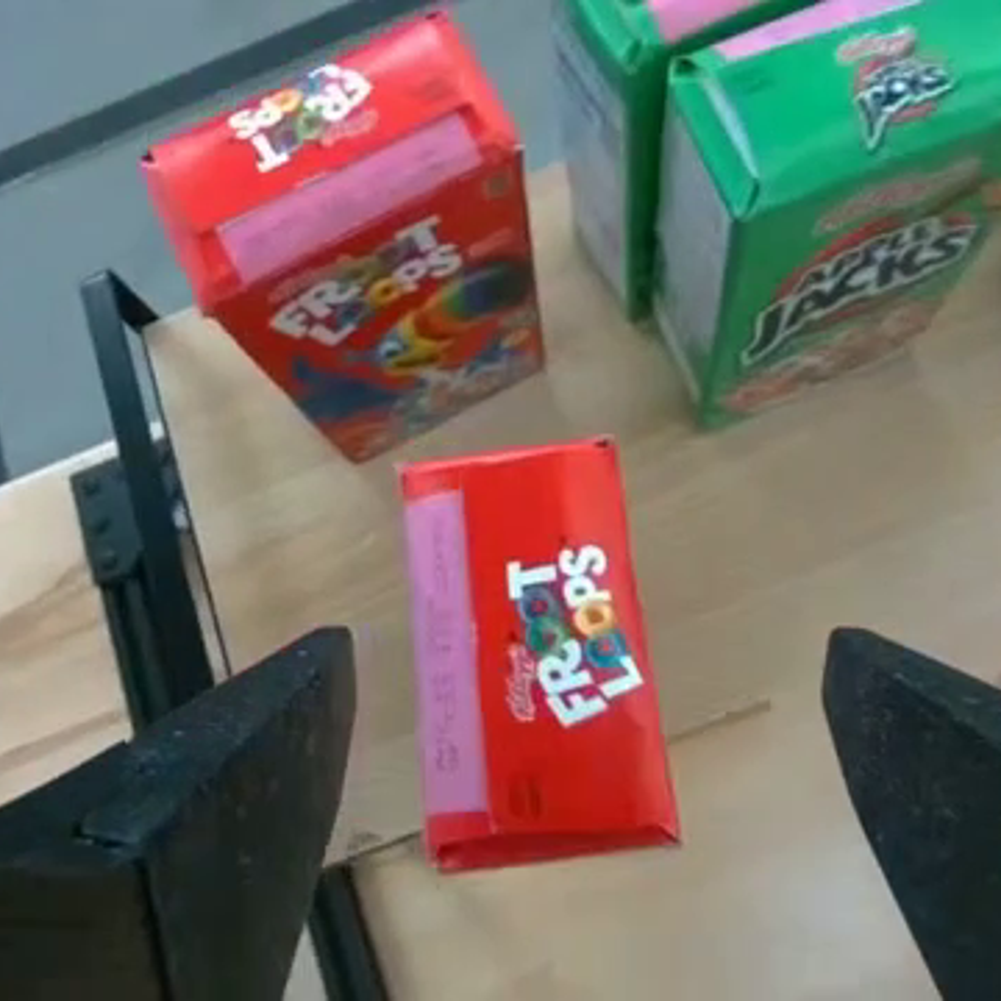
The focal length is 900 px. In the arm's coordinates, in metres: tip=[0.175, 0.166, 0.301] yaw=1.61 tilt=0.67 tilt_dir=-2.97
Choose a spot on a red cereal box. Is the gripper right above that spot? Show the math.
Red cereal box: pixel (538, 693)
Where the gripper would land: (600, 702)
Gap right in the picture ~ -0.010 m
Gap up in the picture ~ 0.001 m
Picture right, in the arm's axes = (cos(yaw), sin(yaw)) = (cos(1.61), sin(1.61)) = (-0.039, 0.999)
Picture up, in the arm's axes = (-sin(yaw), cos(yaw)) = (-0.999, -0.039)
Move = gap right * picture right + gap up * picture up = -0.010 * (-0.039, 0.999) + 0.001 * (-0.999, -0.039) = (-0.001, -0.010) m
Goal = tip + move = (0.175, 0.166) + (-0.001, -0.010) = (0.174, 0.156) m
Distance to move = sqrt((-0.001)**2 + (-0.010)**2) = 0.010 m
Lined up (within 0.02 m)? 0.010 < 0.02, so yes
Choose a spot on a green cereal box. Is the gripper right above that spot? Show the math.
Green cereal box: pixel (866, 123)
Where the gripper would land: (600, 702)
Gap right in the picture ~ 0.054 m
Gap up in the picture ~ 0.107 m
Picture right, in the arm's axes = (cos(yaw), sin(yaw)) = (cos(1.61), sin(1.61)) = (-0.039, 0.999)
Picture up, in the arm's axes = (-sin(yaw), cos(yaw)) = (-0.999, -0.039)
Move = gap right * picture right + gap up * picture up = 0.054 * (-0.039, 0.999) + 0.107 * (-0.999, -0.039) = (-0.109, 0.050) m
Goal = tip + move = (0.175, 0.166) + (-0.109, 0.050) = (0.066, 0.216) m
Distance to move = sqrt((-0.109)**2 + 0.050**2) = 0.120 m
Lined up (within 0.02 m)? 0.120 >= 0.02, so no
